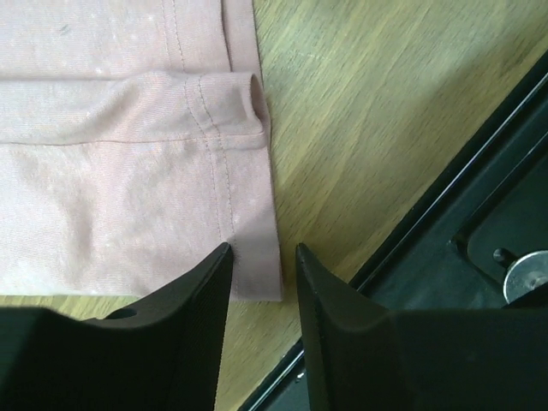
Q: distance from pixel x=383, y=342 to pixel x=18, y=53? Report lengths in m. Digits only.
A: 0.19
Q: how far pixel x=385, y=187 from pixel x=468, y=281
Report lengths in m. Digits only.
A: 0.06
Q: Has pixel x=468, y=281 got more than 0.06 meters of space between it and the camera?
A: yes
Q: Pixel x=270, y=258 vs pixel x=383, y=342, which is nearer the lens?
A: pixel x=383, y=342
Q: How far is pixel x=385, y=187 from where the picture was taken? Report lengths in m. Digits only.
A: 0.14
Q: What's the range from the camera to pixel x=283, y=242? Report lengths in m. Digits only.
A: 0.15
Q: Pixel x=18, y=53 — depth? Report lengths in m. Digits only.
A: 0.15
